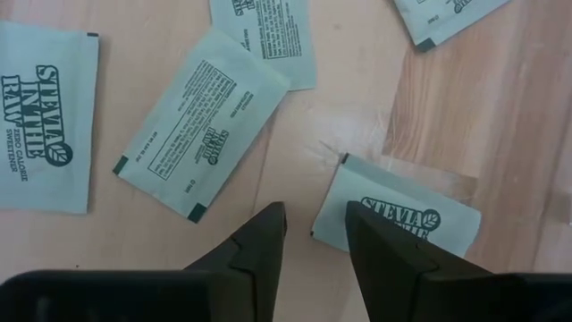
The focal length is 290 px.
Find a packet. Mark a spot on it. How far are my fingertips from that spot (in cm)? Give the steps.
Where the fingertips would meet: at (315, 213), depth ≈ 10.9 cm
Packet: at (48, 57), depth ≈ 9.9 cm
Forward = object depth - fingertip depth = 9.9 - 10.9 = -1.0 cm
Right of the fingertips ≈ -9.2 cm
Down from the fingertips ≈ -5.5 cm
Total distance = √(forward² + right² + down²) = √((-1.0)² + (-9.2)² + (-5.5)²) = 10.8 cm
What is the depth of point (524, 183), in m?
0.12
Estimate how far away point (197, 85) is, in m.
0.10
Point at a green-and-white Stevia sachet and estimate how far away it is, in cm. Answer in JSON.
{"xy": [435, 18], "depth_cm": 11.3}
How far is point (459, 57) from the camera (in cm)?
11.6
